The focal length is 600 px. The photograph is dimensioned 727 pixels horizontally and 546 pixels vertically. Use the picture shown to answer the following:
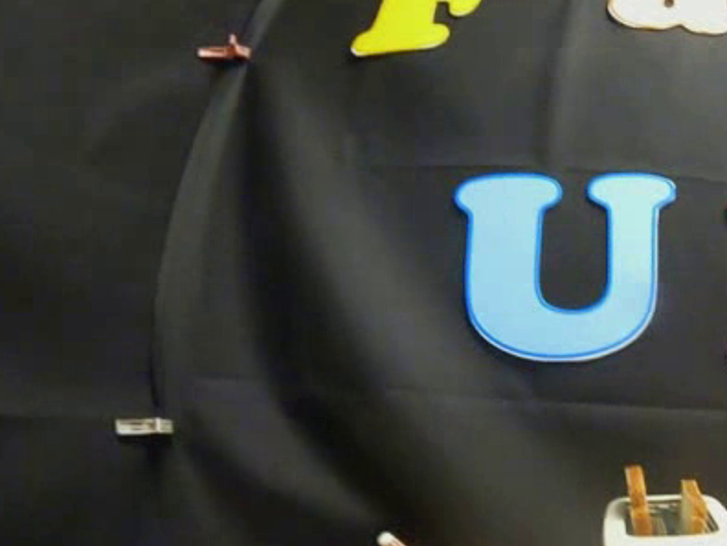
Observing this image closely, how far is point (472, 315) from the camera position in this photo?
81.8 centimetres

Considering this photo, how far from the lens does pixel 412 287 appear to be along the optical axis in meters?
0.860

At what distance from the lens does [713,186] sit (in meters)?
0.755

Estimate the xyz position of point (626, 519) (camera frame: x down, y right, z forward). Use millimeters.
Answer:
(260, 227, 468)

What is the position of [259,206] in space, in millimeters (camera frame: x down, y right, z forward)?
(-123, -180, 983)

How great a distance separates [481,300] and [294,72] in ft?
1.986

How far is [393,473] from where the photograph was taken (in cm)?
80.0

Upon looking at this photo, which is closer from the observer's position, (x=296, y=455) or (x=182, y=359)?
(x=296, y=455)

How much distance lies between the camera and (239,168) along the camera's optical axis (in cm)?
101.9

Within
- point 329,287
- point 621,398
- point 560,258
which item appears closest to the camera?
point 621,398

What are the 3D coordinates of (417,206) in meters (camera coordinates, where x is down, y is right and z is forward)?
(-0.109, 0.076, 0.894)

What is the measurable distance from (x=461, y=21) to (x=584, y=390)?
74.3 centimetres

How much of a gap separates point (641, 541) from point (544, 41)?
0.869 metres

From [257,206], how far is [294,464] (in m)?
0.447

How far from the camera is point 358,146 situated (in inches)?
37.74

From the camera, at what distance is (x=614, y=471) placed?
0.696 metres

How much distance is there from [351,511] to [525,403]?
317mm

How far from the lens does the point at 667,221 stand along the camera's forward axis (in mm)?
762

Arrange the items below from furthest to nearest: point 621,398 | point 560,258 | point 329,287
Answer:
point 329,287 → point 560,258 → point 621,398

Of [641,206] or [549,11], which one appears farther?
[549,11]

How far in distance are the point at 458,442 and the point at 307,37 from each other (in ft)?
2.809

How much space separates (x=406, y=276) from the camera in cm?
86.8

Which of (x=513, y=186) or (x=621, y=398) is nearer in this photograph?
(x=621, y=398)
